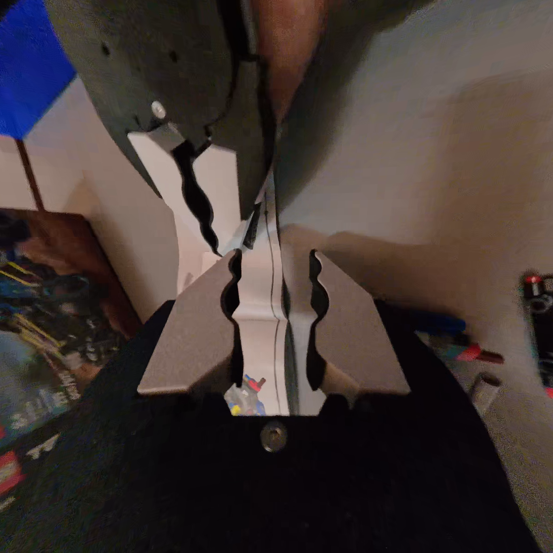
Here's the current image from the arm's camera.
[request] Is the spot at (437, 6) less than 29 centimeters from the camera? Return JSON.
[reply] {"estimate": true}
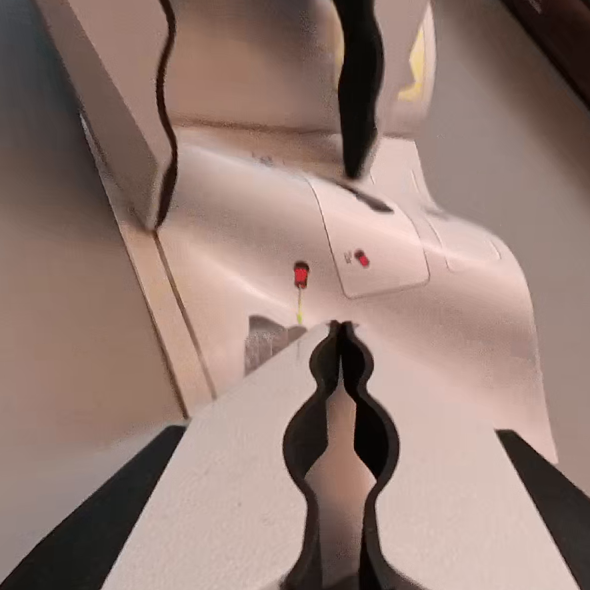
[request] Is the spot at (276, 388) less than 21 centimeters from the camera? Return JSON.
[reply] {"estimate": true}
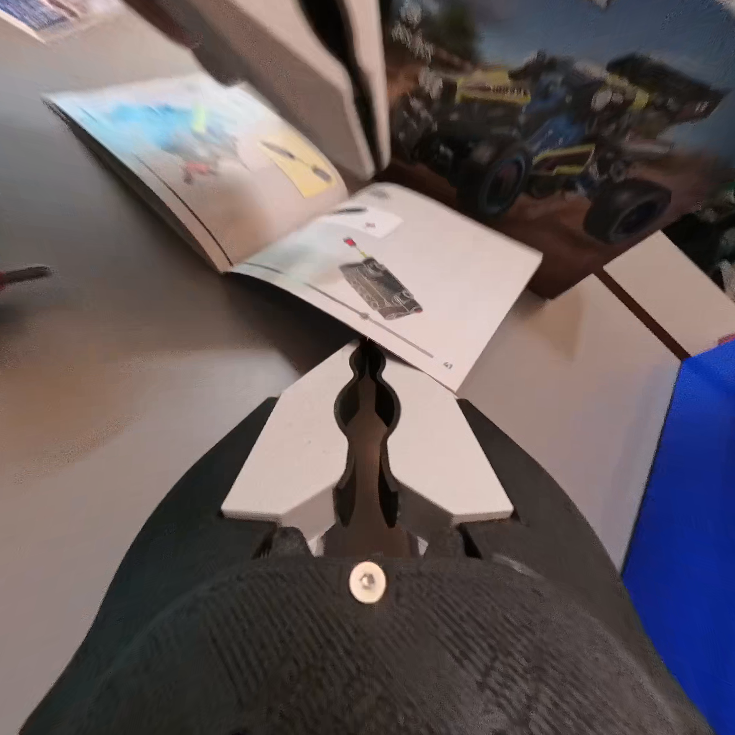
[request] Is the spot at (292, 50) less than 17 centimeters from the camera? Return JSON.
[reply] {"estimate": true}
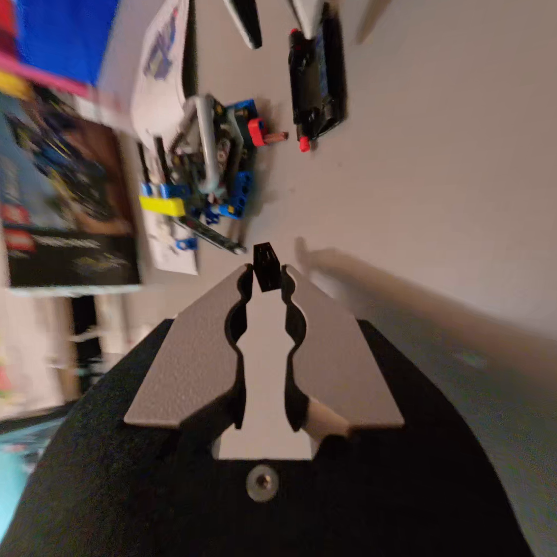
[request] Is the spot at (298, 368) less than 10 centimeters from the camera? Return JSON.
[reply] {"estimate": true}
